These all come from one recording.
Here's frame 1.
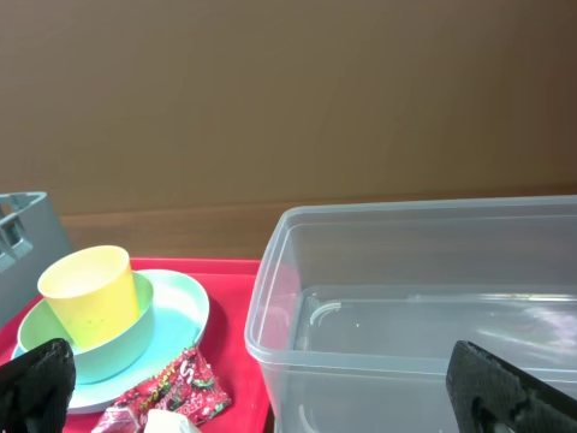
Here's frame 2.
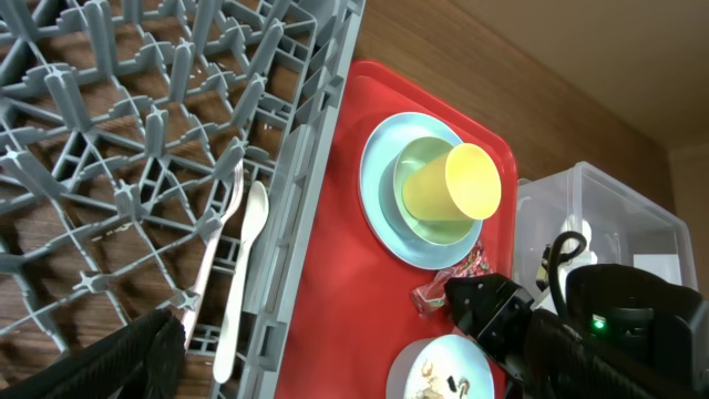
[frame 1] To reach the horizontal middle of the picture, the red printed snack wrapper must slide right.
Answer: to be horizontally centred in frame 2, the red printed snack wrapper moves left.
